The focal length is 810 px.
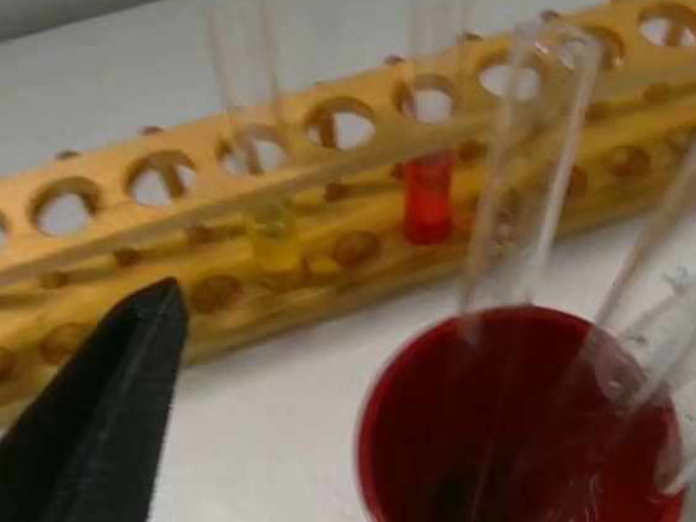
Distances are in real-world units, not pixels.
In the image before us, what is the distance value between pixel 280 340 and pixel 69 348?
0.265 ft

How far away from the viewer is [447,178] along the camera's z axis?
0.303m

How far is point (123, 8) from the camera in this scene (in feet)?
1.471

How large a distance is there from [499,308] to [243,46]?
95 mm

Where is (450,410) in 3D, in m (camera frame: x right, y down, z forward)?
(0.030, 0.043, 0.229)

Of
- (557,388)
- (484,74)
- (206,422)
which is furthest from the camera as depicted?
(206,422)

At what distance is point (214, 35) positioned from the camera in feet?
0.699

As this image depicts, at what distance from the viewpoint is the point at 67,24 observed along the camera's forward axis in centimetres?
43.9

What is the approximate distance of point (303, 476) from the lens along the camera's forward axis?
287 millimetres

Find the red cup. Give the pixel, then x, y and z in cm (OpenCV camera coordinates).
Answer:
[516, 472], at (5.2, 6.5, 24.0)

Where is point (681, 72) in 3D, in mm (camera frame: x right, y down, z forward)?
(112, -63, 266)

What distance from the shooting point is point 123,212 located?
250 millimetres

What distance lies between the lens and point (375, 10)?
0.422 meters

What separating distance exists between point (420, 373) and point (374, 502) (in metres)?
0.040

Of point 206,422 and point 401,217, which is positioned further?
point 401,217

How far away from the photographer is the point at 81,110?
402 millimetres

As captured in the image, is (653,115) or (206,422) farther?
(653,115)
